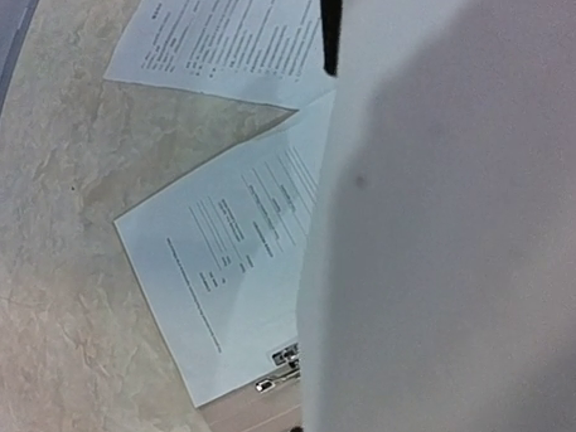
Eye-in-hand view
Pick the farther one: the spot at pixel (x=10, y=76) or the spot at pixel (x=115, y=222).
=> spot at pixel (x=10, y=76)
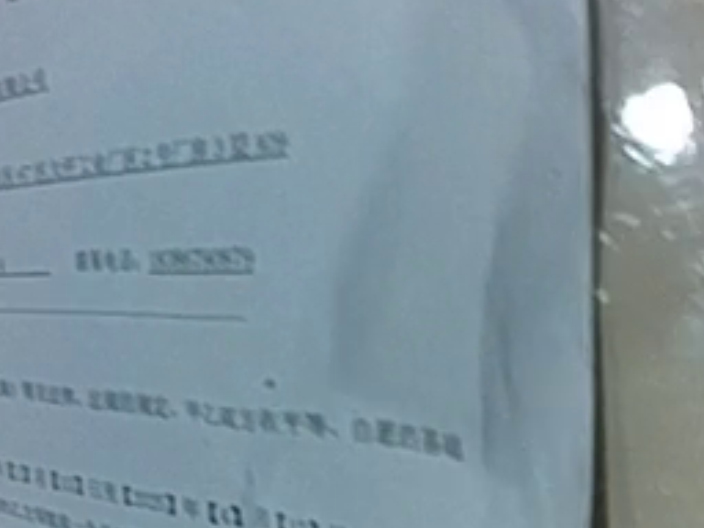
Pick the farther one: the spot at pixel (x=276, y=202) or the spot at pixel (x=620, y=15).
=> spot at pixel (x=276, y=202)
